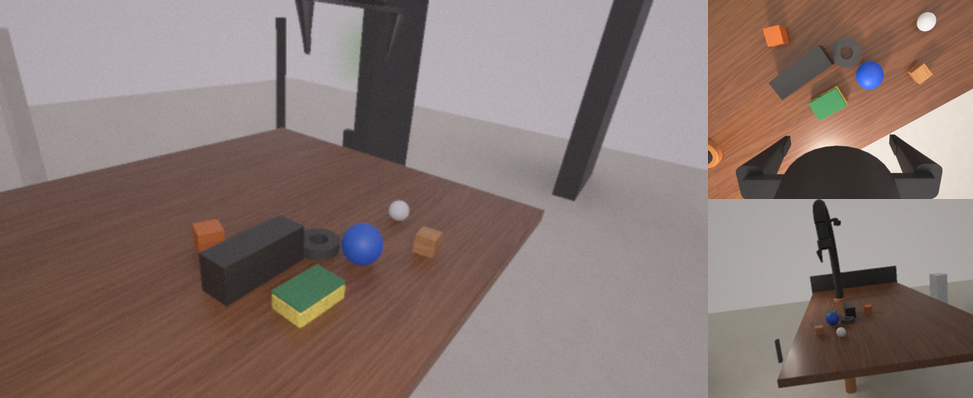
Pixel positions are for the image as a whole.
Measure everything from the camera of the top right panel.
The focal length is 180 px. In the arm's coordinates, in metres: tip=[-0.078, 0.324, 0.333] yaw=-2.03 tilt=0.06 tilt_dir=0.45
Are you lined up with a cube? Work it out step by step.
Cube: at (776, 36)
Where the gripper would land: (847, 81)
Gap right in the picture: about -0.164 m
Gap up in the picture: about 0.117 m
Picture right, in the arm's axes = (cos(yaw), sin(yaw)) = (cos(-2.03), sin(-2.03)) = (-0.443, -0.896)
Picture up, in the arm's axes = (-sin(yaw), cos(yaw)) = (0.896, -0.443)
Move = gap right * picture right + gap up * picture up = -0.164 * (-0.443, -0.896) + 0.117 * (0.896, -0.443) = (0.177, 0.095) m
Goal = tip + move = (-0.078, 0.324) + (0.177, 0.095) = (0.099, 0.419) m
Length of the move = sqrt(0.177^2 + 0.095^2) = 0.201 m
Lined up (within 0.02 m)? 0.201 >= 0.02, so no
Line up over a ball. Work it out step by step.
Ball: at (869, 75)
Where the gripper would land: (847, 81)
Gap right in the picture: about 0.052 m
Gap up in the picture: about 0.026 m
Picture right, in the arm's axes = (cos(yaw), sin(yaw)) = (cos(-2.03), sin(-2.03)) = (-0.443, -0.896)
Picture up, in the arm's axes = (-sin(yaw), cos(yaw)) = (0.896, -0.443)
Move = gap right * picture right + gap up * picture up = 0.052 * (-0.443, -0.896) + 0.026 * (0.896, -0.443) = (0.000, -0.058) m
Goal = tip + move = (-0.078, 0.324) + (0.000, -0.058) = (-0.078, 0.266) m
Length of the move = sqrt(0.000^2 + (-0.058)^2) = 0.058 m
Lined up before the move (within 0.02 m)? 0.058 >= 0.02, so no
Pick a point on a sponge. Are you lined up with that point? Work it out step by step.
Sponge: at (828, 103)
Where the gripper would land: (847, 81)
Gap right in the picture: about -0.049 m
Gap up in the picture: about -0.051 m
Picture right, in the arm's axes = (cos(yaw), sin(yaw)) = (cos(-2.03), sin(-2.03)) = (-0.443, -0.896)
Picture up, in the arm's axes = (-sin(yaw), cos(yaw)) = (0.896, -0.443)
Move = gap right * picture right + gap up * picture up = -0.049 * (-0.443, -0.896) + (-0.051) * (0.896, -0.443) = (-0.024, 0.066) m
Goal = tip + move = (-0.078, 0.324) + (-0.024, 0.066) = (-0.102, 0.390) m
Length of the move = sqrt((-0.024)^2 + 0.066^2) = 0.070 m
Lined up (within 0.02 m)? 0.070 >= 0.02, so no
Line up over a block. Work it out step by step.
Block: at (801, 72)
Where the gripper would land: (847, 81)
Gap right in the picture: about -0.104 m
Gap up in the picture: about 0.034 m
Picture right, in the arm's axes = (cos(yaw), sin(yaw)) = (cos(-2.03), sin(-2.03)) = (-0.443, -0.896)
Picture up, in the arm's axes = (-sin(yaw), cos(yaw)) = (0.896, -0.443)
Move = gap right * picture right + gap up * picture up = -0.104 * (-0.443, -0.896) + 0.034 * (0.896, -0.443) = (0.077, 0.078) m
Goal = tip + move = (-0.078, 0.324) + (0.077, 0.078) = (-0.001, 0.402) m
Length of the move = sqrt(0.077^2 + 0.078^2) = 0.110 m
Lined up before the move (within 0.02 m)? 0.110 >= 0.02, so no
